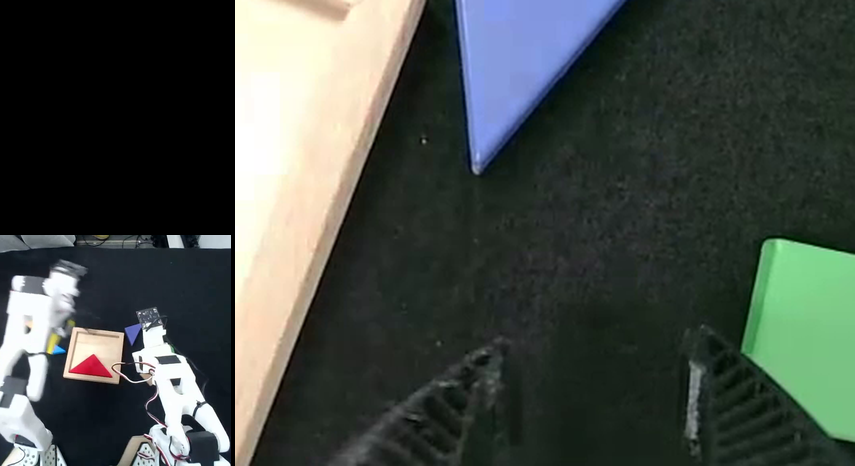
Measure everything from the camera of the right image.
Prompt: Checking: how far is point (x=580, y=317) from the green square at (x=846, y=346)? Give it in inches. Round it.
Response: 2

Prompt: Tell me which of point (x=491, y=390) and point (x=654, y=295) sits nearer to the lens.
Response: point (x=491, y=390)

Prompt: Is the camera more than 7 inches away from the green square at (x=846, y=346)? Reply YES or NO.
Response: NO

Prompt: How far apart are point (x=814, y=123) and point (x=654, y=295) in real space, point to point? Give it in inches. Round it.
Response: 2

